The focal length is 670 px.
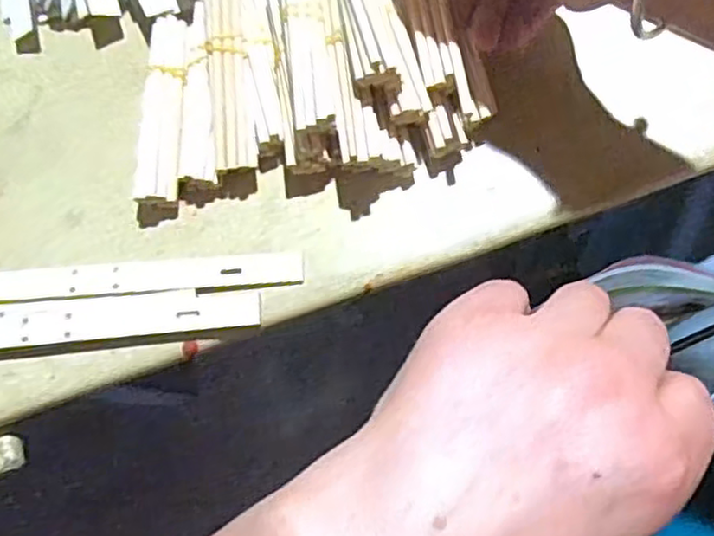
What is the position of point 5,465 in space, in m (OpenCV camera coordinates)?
(-0.165, 0.093, 0.355)

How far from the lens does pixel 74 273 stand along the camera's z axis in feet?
1.155

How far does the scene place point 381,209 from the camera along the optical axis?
35.1 cm

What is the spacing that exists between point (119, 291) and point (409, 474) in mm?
207

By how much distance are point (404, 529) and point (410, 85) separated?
213mm

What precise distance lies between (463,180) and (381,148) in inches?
1.90

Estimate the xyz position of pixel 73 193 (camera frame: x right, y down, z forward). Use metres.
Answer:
(-0.146, -0.040, 0.373)

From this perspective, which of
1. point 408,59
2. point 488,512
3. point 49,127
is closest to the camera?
point 488,512

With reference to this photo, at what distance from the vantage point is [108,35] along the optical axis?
390 mm

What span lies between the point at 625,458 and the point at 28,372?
27.5 centimetres

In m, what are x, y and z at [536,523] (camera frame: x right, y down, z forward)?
(0.050, 0.070, 0.186)

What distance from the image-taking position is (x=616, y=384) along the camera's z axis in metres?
0.197

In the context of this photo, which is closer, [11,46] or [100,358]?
[100,358]

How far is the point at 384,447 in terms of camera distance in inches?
7.93

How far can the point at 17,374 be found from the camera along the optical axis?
34.3cm

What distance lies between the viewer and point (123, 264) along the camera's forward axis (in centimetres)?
35.5

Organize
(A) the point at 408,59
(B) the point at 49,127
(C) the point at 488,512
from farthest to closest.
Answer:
1. (B) the point at 49,127
2. (A) the point at 408,59
3. (C) the point at 488,512

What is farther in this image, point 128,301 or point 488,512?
point 128,301

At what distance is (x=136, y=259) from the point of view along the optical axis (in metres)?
0.356

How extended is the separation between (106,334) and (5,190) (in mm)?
103

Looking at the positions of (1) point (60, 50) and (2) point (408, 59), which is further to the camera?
(1) point (60, 50)

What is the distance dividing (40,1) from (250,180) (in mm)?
160

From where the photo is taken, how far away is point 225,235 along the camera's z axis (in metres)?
0.356
